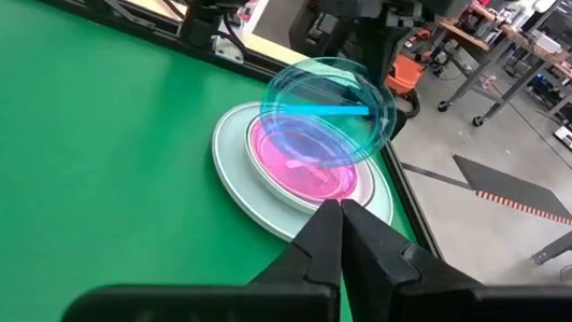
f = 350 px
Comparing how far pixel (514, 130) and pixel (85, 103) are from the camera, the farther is pixel (514, 130).
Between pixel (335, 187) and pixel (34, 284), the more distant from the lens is pixel (335, 187).
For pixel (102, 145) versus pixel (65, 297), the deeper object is pixel (102, 145).
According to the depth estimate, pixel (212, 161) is 43.5 centimetres from the camera.
